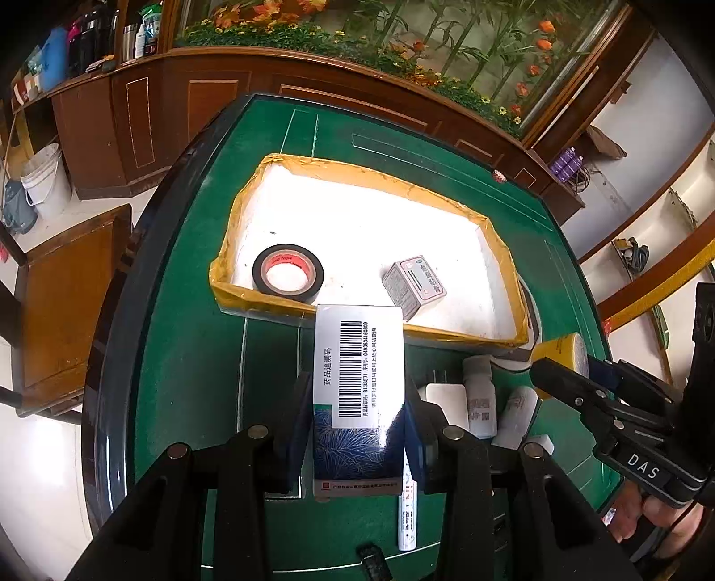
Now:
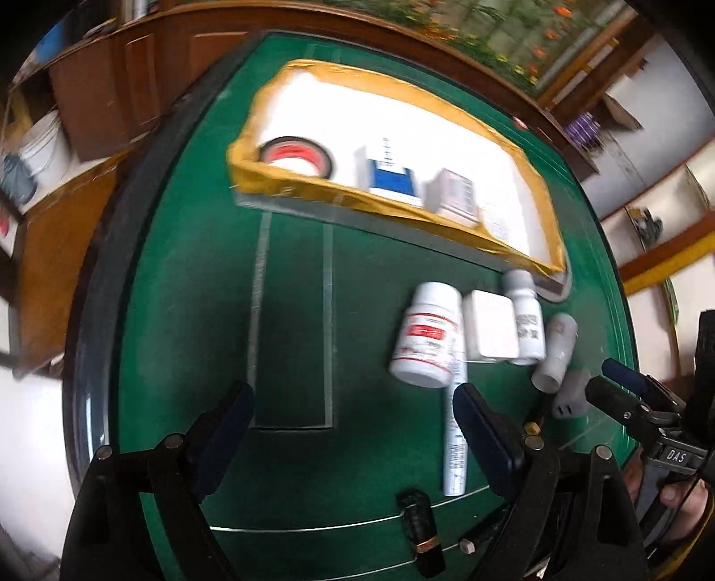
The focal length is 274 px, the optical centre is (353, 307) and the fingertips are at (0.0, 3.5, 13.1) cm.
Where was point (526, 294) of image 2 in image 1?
[480, 378]
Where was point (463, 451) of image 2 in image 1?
[412, 516]
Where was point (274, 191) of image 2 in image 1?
[248, 307]
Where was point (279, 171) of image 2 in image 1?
[250, 294]
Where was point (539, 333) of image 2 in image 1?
[490, 414]
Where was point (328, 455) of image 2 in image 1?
[300, 517]
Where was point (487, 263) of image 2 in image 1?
[449, 347]
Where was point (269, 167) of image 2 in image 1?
[242, 289]
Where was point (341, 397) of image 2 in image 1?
[310, 476]
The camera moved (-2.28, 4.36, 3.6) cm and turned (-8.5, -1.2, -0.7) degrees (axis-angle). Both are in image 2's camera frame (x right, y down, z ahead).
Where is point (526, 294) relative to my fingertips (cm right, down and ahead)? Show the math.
Same point in image 1: (480, 378)
Lens distortion: too large to triangulate
Depth by eye ≈ 19.9 cm
Right of the camera ≈ 14.6 cm
Down from the camera ≈ -1.1 cm
Offset = (right, down, depth) - fingertips = (14.6, -1.1, 19.9) - (0.0, 3.5, 13.1) = (14.6, -4.6, 6.8) cm
Between the fingers? no
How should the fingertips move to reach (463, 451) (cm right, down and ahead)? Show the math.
Same point in image 1: (412, 516)
Lens distortion: large, but it mostly cancels out here
With the camera's turn undone = (412, 516) rotated by (8.5, 1.2, 0.7) degrees = (410, 459)
Disparity in x = 410 - 463 = -53 px
Pixels from centre = 410 - 353 = 57 px
Depth = (focal length × move right - pixels from centre × move ahead) / disparity = (274 × (-2.28) - 57 × 3.6) / (-53) = (-624.72 - 205.2) / (-53) = -829.92 / (-53) = 15.7 cm
Right of the camera ≈ 7.4 cm
Down from the camera ≈ 9.7 cm
Offset = (right, down, depth) - fingertips = (7.4, 9.7, 15.7) - (0.0, 3.5, 13.1) = (7.4, 6.2, 2.6) cm
Between the fingers? no
